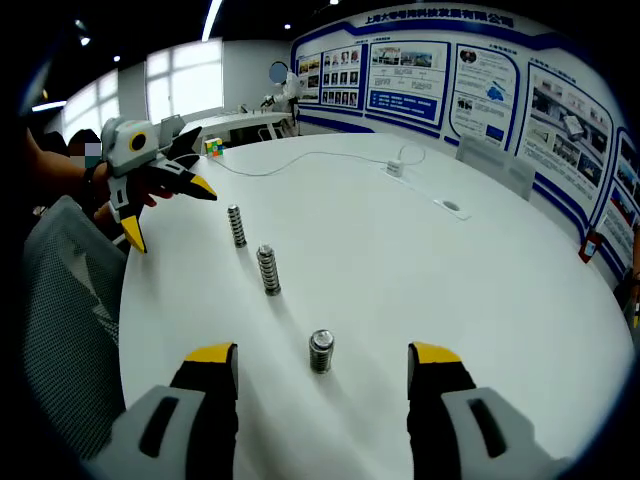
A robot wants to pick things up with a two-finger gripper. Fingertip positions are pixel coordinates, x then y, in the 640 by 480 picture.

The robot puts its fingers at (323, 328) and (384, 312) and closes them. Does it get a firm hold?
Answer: No

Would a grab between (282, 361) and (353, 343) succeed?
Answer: Yes

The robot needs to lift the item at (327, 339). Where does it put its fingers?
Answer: [[293, 352], [346, 358]]

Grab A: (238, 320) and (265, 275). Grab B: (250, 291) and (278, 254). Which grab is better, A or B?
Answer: B

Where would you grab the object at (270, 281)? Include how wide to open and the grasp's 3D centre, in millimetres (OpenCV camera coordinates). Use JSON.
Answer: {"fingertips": [[247, 286], [289, 259]], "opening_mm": 51, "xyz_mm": [-51, 25, 193]}

